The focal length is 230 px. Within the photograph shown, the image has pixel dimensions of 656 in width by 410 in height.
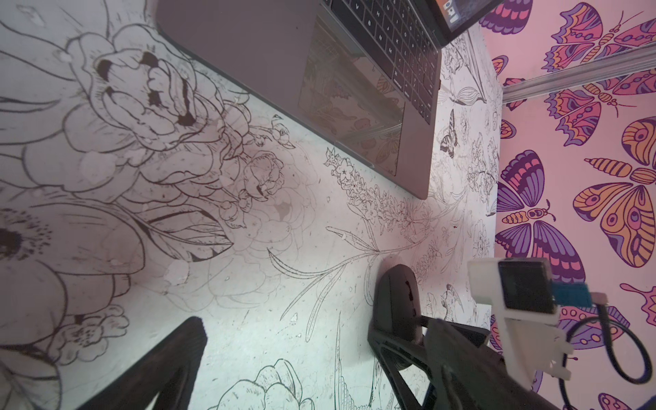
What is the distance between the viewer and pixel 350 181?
21.3cm

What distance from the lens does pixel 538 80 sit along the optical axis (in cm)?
62.7

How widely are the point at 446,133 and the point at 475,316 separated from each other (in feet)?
1.210

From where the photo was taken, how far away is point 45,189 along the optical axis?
0.090 meters

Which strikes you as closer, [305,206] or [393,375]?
[305,206]

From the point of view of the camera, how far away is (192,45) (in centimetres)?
12.0

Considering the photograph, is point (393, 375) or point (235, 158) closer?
point (235, 158)

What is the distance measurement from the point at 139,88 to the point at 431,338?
16.9 centimetres

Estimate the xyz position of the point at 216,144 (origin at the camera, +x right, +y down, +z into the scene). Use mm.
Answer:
(-58, -31, 133)

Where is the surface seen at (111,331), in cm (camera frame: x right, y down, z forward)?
(-9.2, 5.5, 10.3)

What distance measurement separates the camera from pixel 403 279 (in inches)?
9.31

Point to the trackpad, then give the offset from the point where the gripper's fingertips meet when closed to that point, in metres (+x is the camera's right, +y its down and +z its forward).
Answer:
[351,107], offset (0.029, -0.127, 0.105)

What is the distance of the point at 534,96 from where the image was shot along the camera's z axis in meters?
0.650

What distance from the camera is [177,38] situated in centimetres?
11.5

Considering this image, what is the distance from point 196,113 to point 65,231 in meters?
0.075

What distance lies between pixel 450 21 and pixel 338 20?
21.5 centimetres

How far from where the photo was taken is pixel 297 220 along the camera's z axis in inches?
6.78

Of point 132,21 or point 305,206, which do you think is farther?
point 305,206
